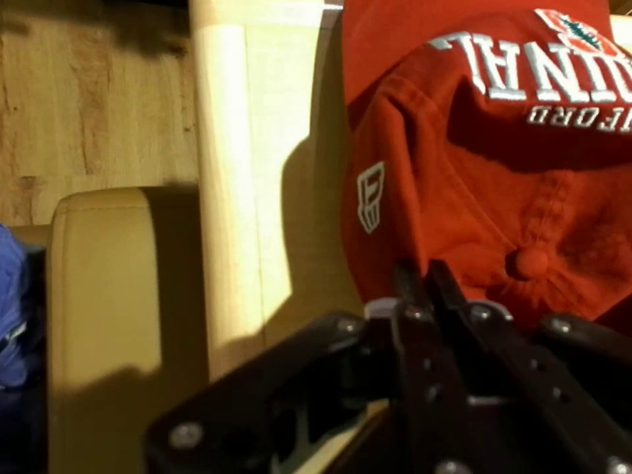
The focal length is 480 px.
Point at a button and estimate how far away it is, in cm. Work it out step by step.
Pixel: (532, 257)
Edges: (515, 263), (548, 263)
Apparent span = 548 - 515 = 33 px
Physical span ~ 1.4 cm
Depth = focal length * physical span / apparent span = 480 * 1.4 / 33 = 20.4 cm
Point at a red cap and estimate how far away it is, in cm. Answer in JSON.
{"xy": [538, 170], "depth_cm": 19.7}
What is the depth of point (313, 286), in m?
0.229
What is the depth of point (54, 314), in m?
0.277
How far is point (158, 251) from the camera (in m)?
0.288
